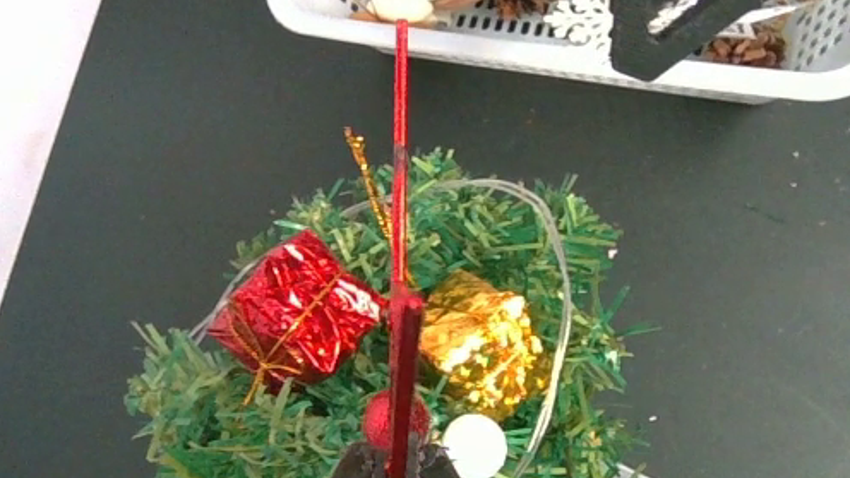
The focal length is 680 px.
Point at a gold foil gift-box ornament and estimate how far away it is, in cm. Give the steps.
Location: (480, 341)
Edges: (442, 370), (527, 313)
Size in pixels = sqrt((527 - 442)**2 + (370 - 313)**2) = 102 px
Real size ~ 2.9 cm
Depth = focal length * real size / size in pixels = 680 * 2.9 / 102 = 19.3 cm
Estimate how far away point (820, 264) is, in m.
0.392
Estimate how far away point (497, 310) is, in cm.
18.7
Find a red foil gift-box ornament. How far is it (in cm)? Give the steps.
Location: (297, 317)
Edges: (250, 367), (343, 268)
Size in pixels = sqrt((343 - 250)**2 + (367 - 268)**2) = 136 px
Real size ~ 3.7 cm
Depth = focal length * real size / size in pixels = 680 * 3.7 / 136 = 18.5 cm
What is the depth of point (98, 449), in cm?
51.0
